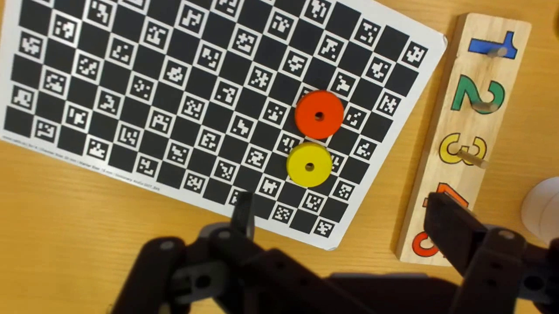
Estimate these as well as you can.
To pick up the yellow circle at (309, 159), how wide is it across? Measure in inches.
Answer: approximately 1.4 in
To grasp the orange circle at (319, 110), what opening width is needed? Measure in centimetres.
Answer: approximately 3.7 cm
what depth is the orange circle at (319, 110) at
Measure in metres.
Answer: approximately 0.241 m
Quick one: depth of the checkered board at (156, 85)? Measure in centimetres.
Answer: approximately 24.2 cm
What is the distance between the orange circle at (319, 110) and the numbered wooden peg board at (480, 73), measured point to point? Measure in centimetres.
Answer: approximately 13.3 cm
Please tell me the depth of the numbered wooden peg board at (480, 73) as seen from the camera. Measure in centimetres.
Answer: approximately 25.3 cm
